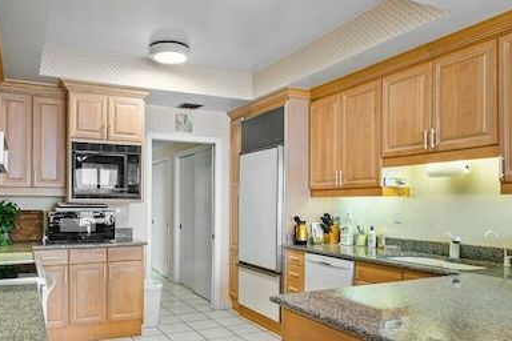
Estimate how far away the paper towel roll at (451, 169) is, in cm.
296.0
